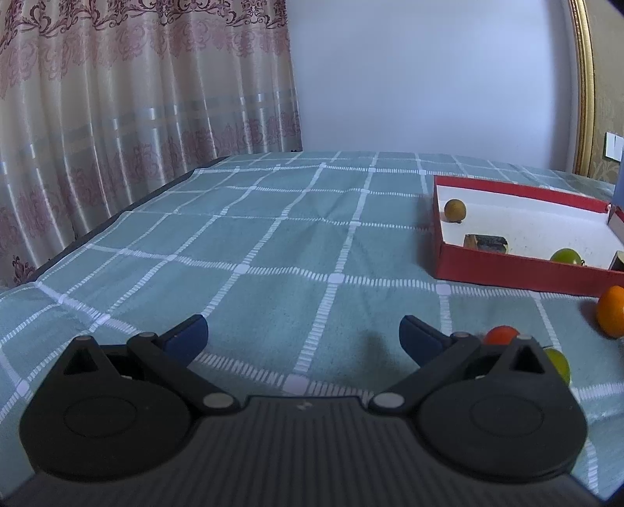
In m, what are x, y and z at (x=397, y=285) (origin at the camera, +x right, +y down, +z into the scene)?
(0.074, 0.031, 0.224)

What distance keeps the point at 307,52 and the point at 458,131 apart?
730mm

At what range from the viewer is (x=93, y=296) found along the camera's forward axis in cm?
23.3

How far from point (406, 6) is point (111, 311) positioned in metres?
1.272

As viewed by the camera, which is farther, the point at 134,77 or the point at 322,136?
the point at 322,136

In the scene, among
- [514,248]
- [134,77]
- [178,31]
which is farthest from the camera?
[178,31]

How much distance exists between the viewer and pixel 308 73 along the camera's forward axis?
3.752ft

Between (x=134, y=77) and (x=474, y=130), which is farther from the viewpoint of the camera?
(x=474, y=130)

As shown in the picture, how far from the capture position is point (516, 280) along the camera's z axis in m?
0.192

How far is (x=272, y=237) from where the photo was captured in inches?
12.23

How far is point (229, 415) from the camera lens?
5.6cm

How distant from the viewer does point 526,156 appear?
830 mm

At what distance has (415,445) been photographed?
0.045 meters

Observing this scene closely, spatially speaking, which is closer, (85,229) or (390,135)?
(85,229)

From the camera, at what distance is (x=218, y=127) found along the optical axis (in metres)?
0.953

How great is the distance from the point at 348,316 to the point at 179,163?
921mm

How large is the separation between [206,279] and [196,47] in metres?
0.902

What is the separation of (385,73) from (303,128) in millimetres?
481

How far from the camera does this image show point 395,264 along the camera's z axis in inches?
9.80

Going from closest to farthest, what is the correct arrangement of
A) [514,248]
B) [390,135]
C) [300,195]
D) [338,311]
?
[338,311] → [514,248] → [300,195] → [390,135]

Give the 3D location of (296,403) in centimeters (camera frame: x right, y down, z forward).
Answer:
(-0.2, 3.6, 6.1)

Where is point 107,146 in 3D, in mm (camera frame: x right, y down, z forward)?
(-594, -305, 693)

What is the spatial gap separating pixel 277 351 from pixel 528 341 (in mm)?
144
